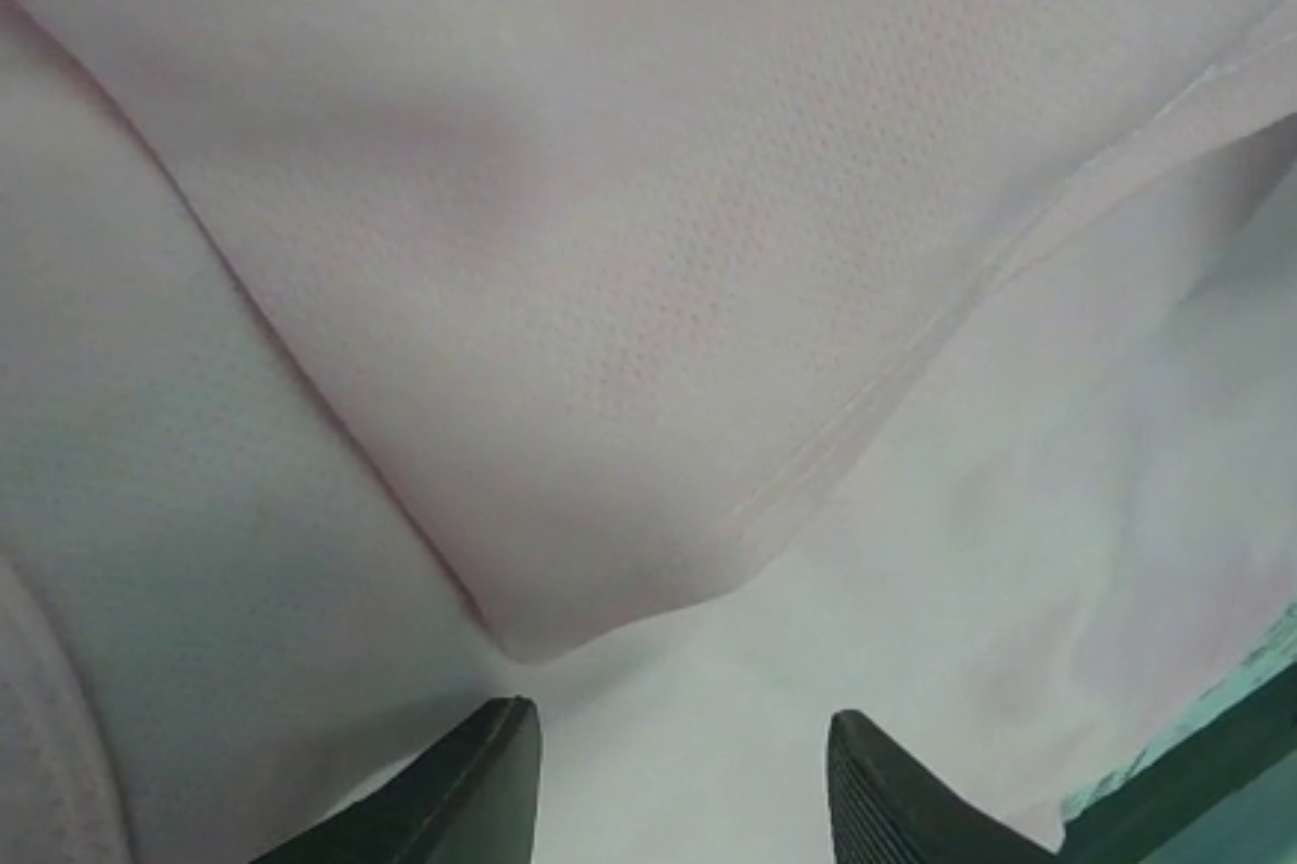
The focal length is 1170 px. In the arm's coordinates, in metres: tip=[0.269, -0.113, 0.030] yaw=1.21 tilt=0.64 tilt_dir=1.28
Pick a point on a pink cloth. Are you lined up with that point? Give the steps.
Pink cloth: at (286, 262)
Where the gripper would land, going straight down: (599, 645)
Offset right in the image ≈ -0.027 m
Offset up in the image ≈ 0.070 m
Image right, in the arm's axes = (cos(yaw), sin(yaw)) = (cos(1.21), sin(1.21)) = (0.353, 0.936)
Image up, in the arm's axes = (-sin(yaw), cos(yaw)) = (-0.936, 0.353)
Move = offset right · image right + offset up · image up = -0.027 · (0.353, 0.936) + 0.070 · (-0.936, 0.353) = (-0.075, -0.001) m
New position = tip + move = (0.269, -0.113) + (-0.075, -0.001) = (0.194, -0.114) m
Distance to move = √((-0.075)² + (-0.001)²) = 0.075 m
Lined up (within 0.02 m)? 0.075 ≥ 0.02, so no
